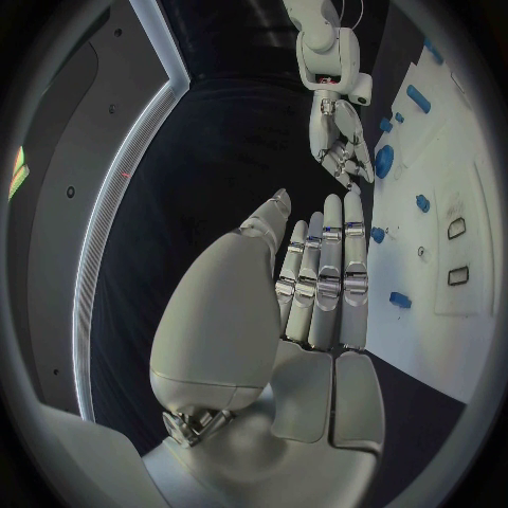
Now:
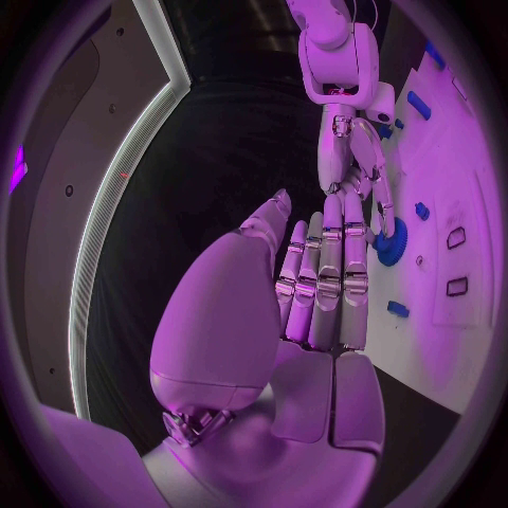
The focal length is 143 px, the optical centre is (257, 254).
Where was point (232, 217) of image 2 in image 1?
[234, 213]
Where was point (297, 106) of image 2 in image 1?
[297, 101]
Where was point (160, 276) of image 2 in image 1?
[163, 274]
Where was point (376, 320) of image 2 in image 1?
[378, 311]
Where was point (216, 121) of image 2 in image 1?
[216, 118]
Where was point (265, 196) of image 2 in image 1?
[266, 191]
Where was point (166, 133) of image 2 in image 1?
[166, 132]
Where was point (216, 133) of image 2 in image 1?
[216, 130]
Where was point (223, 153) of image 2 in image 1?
[224, 150]
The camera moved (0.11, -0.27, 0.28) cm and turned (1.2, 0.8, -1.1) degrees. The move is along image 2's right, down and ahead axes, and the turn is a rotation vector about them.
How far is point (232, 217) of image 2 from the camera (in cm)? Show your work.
Same point in image 1: (234, 213)
Lens distortion: too large to triangulate
Depth by eye ≈ 64.6 cm
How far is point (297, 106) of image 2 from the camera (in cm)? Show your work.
Same point in image 1: (297, 101)
Lens distortion: too large to triangulate
Depth by eye ≈ 73.2 cm
